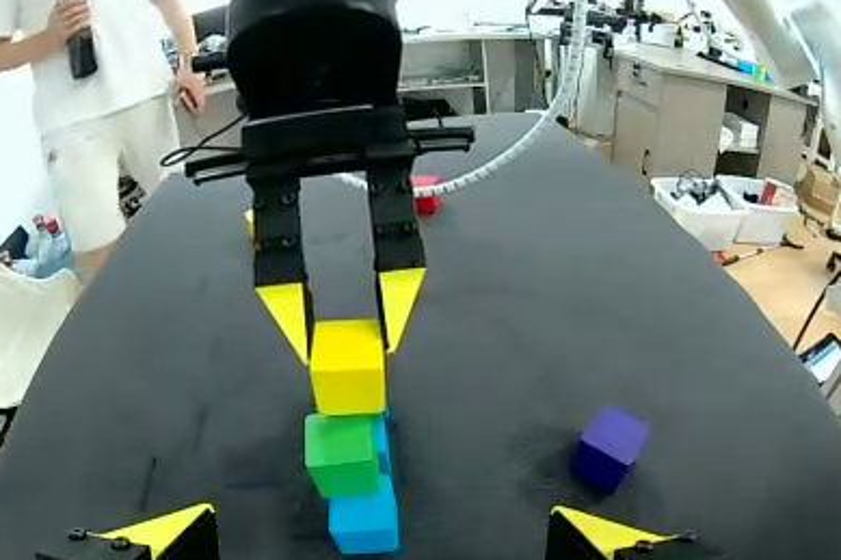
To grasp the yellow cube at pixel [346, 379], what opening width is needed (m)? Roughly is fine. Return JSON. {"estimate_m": 0.03}
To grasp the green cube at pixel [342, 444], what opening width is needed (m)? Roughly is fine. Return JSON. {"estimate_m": 0.03}
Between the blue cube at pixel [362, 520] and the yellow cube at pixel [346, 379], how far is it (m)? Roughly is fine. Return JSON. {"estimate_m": 0.07}
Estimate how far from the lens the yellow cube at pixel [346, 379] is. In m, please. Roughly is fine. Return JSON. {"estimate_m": 0.19}
